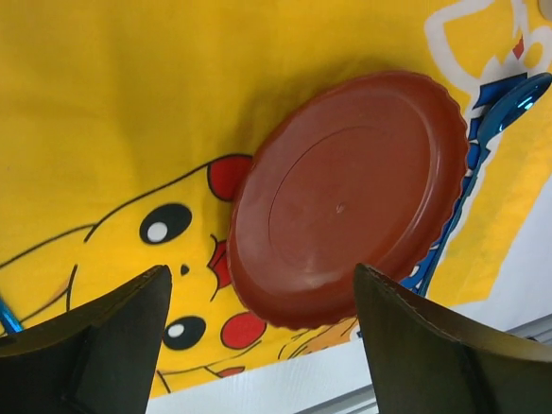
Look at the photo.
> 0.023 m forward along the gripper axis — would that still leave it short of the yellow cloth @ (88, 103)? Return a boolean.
true
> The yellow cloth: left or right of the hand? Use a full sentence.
Compared with the jaws, the yellow cloth is off to the left.
